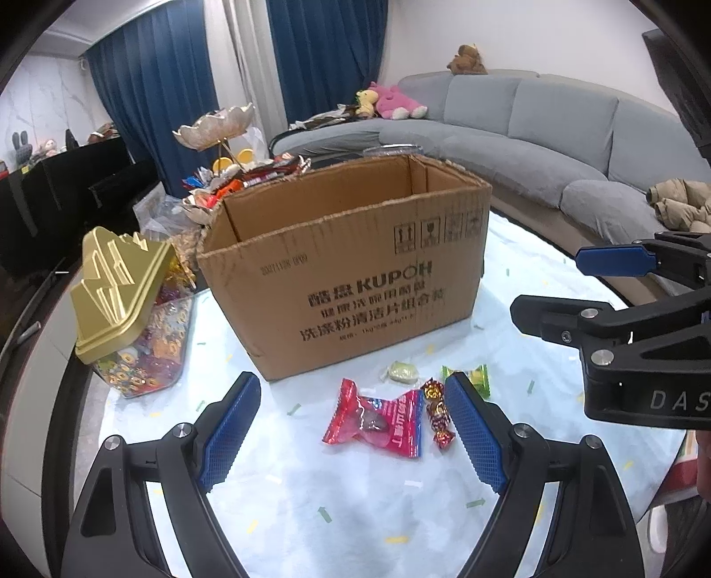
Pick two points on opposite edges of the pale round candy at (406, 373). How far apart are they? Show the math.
True size ~ 3.0 cm
Edges: (386, 370), (419, 376)
Size in pixels = sqrt((419 - 386)**2 + (376 - 370)**2) = 34 px
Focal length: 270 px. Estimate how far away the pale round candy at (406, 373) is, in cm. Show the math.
Distance = focal length * true size / size in pixels = 270 * 3.0 / 34 = 23.8 cm
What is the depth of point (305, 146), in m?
1.637
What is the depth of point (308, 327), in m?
0.223
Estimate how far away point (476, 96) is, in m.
1.359
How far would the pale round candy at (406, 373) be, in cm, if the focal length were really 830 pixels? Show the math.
Distance = focal length * true size / size in pixels = 830 * 3.0 / 34 = 73.2 cm
